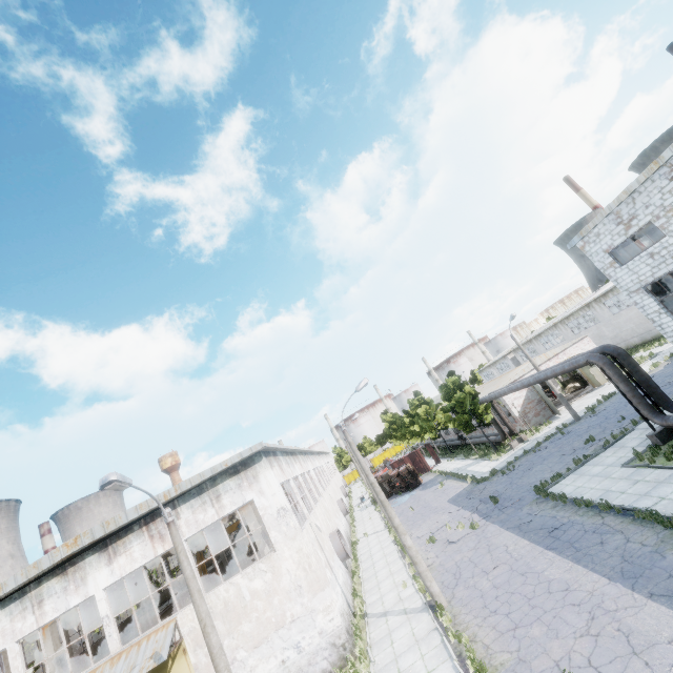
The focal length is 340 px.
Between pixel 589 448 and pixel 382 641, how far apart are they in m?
17.1

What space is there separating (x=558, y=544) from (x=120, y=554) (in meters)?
19.9

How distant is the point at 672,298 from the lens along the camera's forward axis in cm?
1916

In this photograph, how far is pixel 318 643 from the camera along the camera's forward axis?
14.9 metres

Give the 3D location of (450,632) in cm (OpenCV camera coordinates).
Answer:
(420, 1091, 1240)

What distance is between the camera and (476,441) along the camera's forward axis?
39.7m

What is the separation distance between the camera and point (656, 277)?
17578mm

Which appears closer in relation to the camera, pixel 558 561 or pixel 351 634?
pixel 558 561

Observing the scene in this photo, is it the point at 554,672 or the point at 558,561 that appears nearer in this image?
the point at 554,672

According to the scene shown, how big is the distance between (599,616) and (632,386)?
39.1 feet

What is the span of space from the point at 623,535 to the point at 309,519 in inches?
592

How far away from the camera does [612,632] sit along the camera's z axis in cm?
911

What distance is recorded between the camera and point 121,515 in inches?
637

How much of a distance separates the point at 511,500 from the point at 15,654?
26353 millimetres

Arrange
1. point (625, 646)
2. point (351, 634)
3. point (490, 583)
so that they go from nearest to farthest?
point (625, 646) < point (490, 583) < point (351, 634)

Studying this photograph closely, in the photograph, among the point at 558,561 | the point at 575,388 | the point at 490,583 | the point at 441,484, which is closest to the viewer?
the point at 558,561

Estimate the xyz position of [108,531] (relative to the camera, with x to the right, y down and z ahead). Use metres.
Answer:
(-10.82, 9.27, 15.99)

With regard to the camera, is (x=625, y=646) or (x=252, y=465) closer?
(x=625, y=646)

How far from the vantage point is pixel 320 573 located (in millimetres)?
16219

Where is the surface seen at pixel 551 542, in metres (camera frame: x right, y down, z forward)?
(9.31, 8.90, 14.57)

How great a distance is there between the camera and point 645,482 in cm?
1477

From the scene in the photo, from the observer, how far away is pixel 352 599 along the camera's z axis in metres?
20.1

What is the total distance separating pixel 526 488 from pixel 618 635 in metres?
13.6
